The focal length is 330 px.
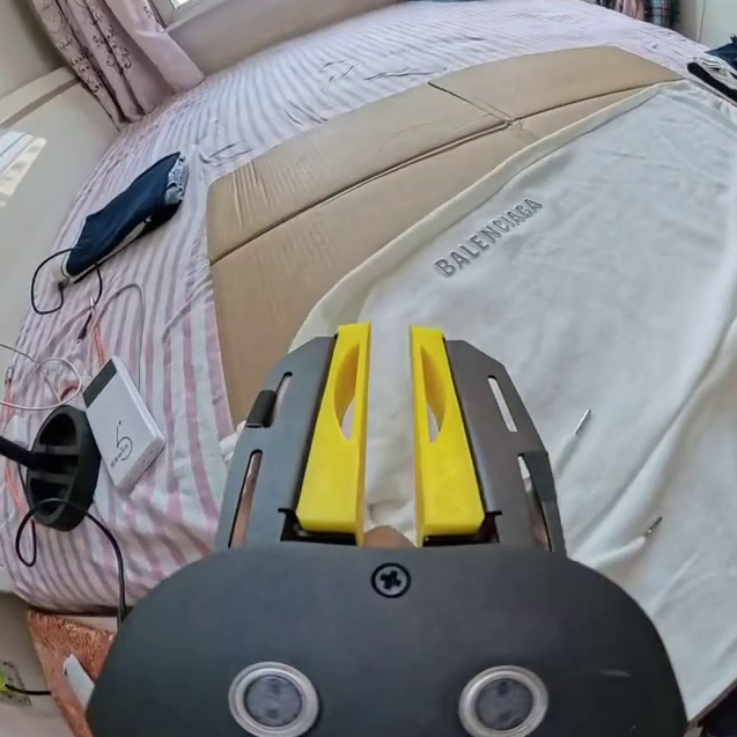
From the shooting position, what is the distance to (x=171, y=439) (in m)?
0.390

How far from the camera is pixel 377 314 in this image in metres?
0.340

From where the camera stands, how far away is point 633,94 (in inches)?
16.19

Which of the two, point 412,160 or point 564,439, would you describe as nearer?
point 564,439

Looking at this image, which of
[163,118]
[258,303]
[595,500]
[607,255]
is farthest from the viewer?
[163,118]

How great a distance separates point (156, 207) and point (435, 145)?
0.656m

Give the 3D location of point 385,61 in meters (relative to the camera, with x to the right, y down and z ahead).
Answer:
(0.051, -1.033, 0.795)

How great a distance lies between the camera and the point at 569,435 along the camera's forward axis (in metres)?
0.253

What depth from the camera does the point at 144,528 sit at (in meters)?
0.341

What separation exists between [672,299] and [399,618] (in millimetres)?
417

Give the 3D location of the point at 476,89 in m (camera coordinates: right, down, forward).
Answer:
(0.238, -0.609, 0.526)

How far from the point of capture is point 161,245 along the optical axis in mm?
605

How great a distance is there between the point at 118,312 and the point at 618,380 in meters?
0.808

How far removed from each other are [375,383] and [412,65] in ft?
3.460

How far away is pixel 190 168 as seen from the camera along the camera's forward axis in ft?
2.541

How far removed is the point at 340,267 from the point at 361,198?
14.0cm

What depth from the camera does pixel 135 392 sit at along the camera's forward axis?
0.432m

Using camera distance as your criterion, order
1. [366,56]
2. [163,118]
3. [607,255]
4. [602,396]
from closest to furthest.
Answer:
1. [602,396]
2. [607,255]
3. [366,56]
4. [163,118]

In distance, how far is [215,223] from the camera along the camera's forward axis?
54.9cm

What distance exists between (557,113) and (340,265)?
1.723ft

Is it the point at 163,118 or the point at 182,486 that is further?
the point at 163,118

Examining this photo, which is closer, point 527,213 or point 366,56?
point 527,213

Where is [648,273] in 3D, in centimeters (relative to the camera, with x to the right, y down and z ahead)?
(32.8, -10.1, 28.4)
